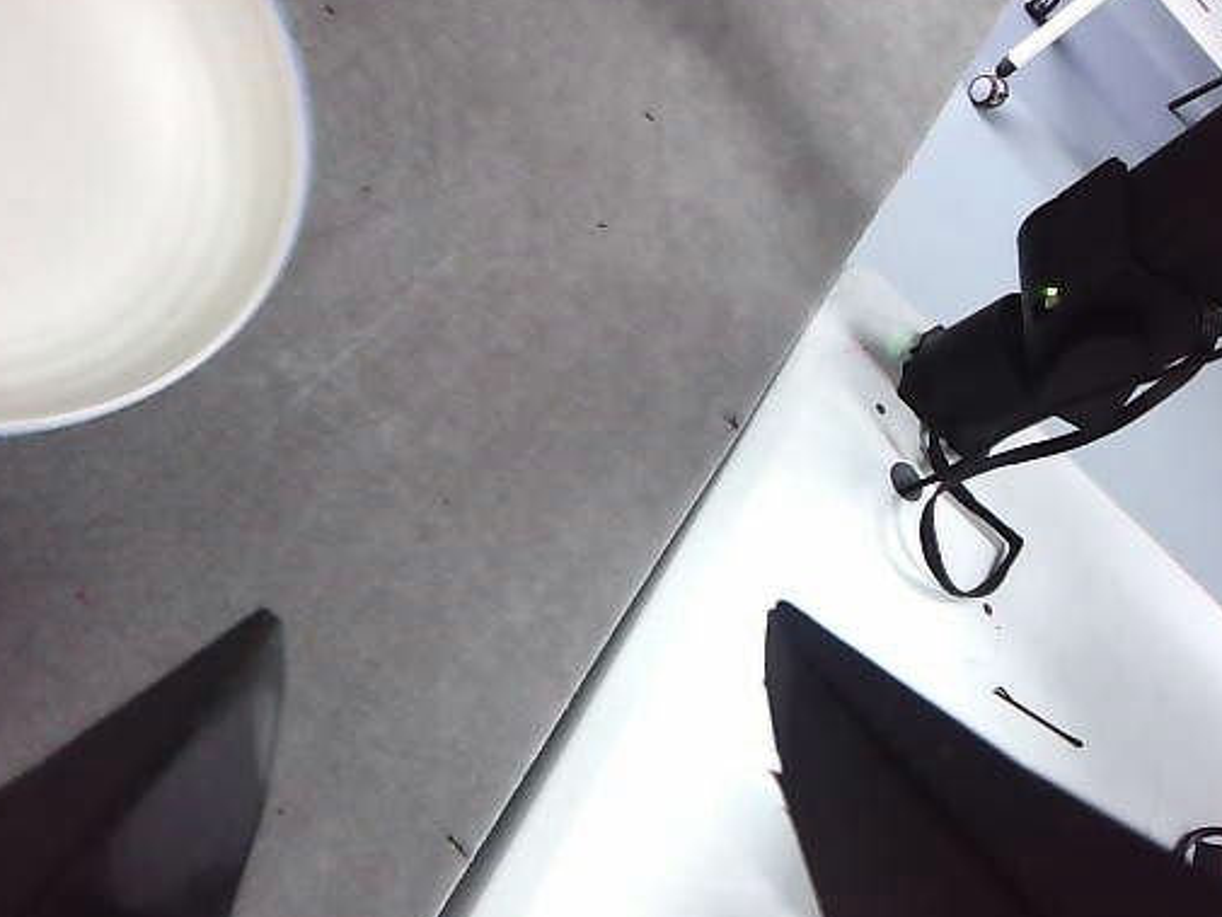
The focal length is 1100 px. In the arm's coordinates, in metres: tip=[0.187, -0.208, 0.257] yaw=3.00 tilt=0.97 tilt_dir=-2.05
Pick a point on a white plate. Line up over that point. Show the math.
White plate: at (22, 100)
Spot straight below the gripper: (164, 874)
Offset right in the image: about -0.084 m
Offset up in the image: about 0.189 m
Image right, in the arm's axes = (cos(yaw), sin(yaw)) = (cos(3.00), sin(3.00)) = (-0.990, 0.141)
Image up, in the arm's axes = (-sin(yaw), cos(yaw)) = (-0.141, -0.990)
Move = offset right * image right + offset up * image up = -0.084 * (-0.990, 0.141) + 0.189 * (-0.141, -0.990) = (0.057, -0.199) m
Target = tip + move = (0.187, -0.208) + (0.057, -0.199) = (0.244, -0.407) m
Distance to move = sqrt(0.057^2 + (-0.199)^2) = 0.207 m
Lined up already (within 0.02 m)? 0.207 >= 0.02, so no
